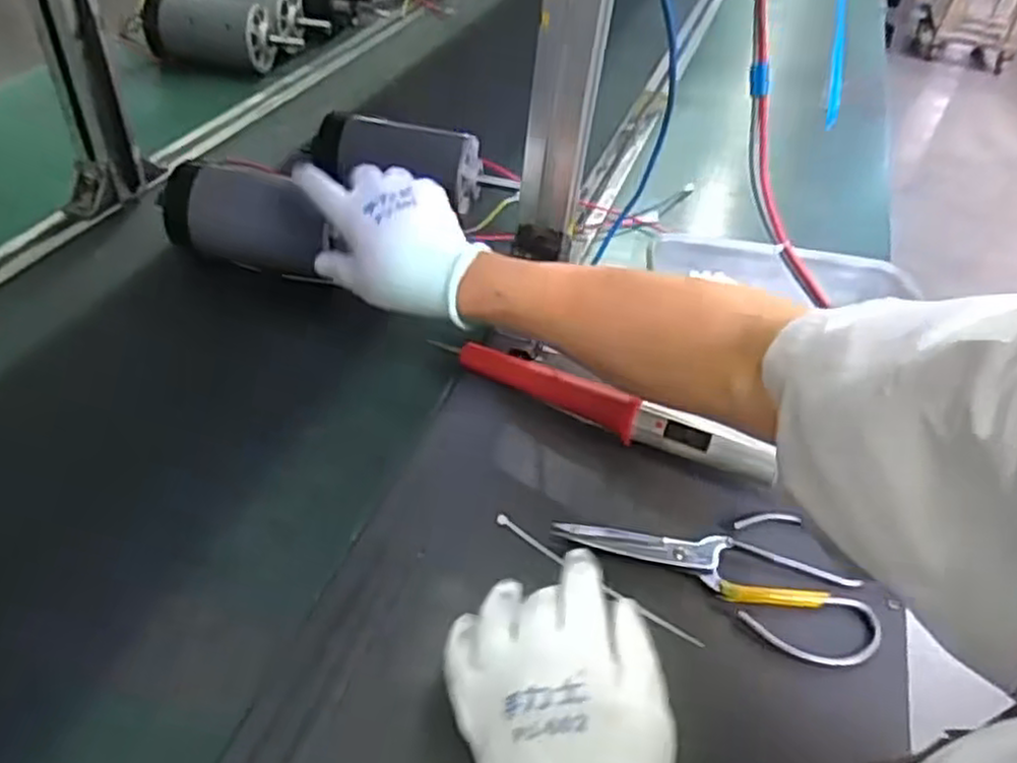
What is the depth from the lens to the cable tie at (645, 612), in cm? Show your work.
Edge pixels: (495, 516), (698, 648)
Actual span across the line of sight ≈ 15.1 cm
Span in the image = √((698 - 495)² + (648 - 516)²) = 242 px
Focal length ≈ 740 px
Depth = focal length · actual span / span in the image = 740 · 15.1 / 242 = 46.2 cm
